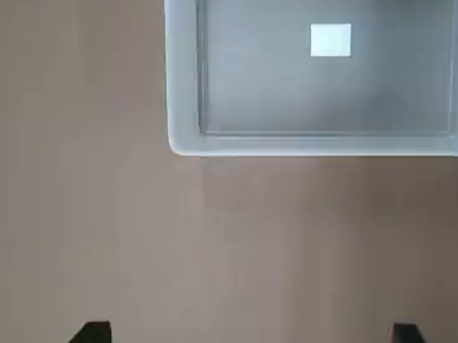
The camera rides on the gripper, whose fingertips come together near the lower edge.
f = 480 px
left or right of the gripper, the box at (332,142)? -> I'm going with right.
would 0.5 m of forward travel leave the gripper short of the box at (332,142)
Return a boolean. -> False
